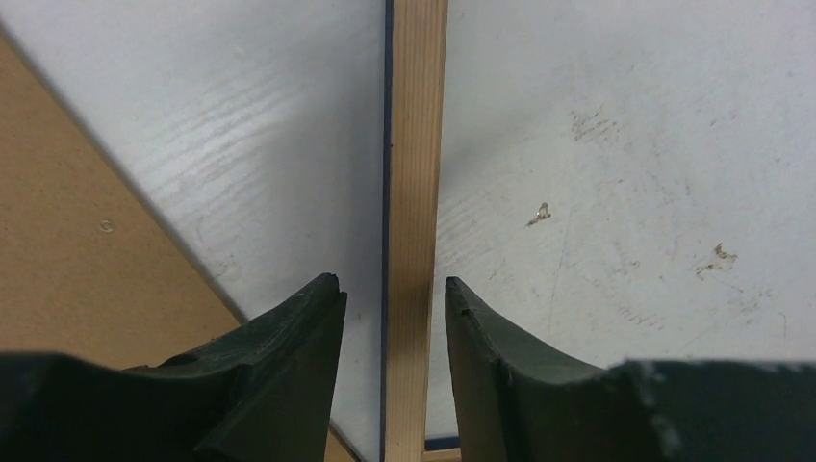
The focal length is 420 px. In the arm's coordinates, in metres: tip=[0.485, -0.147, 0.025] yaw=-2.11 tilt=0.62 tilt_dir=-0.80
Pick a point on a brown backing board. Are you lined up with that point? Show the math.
Brown backing board: at (415, 64)
Spot straight below the gripper: (391, 283)
Gap right in the image ≈ 0.007 m
Gap up in the image ≈ 0.073 m
Image right, in the arm's axes = (cos(yaw), sin(yaw)) = (cos(-2.11), sin(-2.11)) = (-0.513, -0.858)
Image up, in the arm's axes = (-sin(yaw), cos(yaw)) = (0.858, -0.513)
Move = gap right × image right + gap up × image up = 0.007 × (-0.513, -0.858) + 0.073 × (0.858, -0.513) = (0.059, -0.043) m
Goal = tip + move = (0.485, -0.147) + (0.059, -0.043) = (0.544, -0.190) m
Distance to move = √(0.059² + (-0.043)²) = 0.073 m
Lined up (within 0.02 m)? 0.073 ≥ 0.02, so no
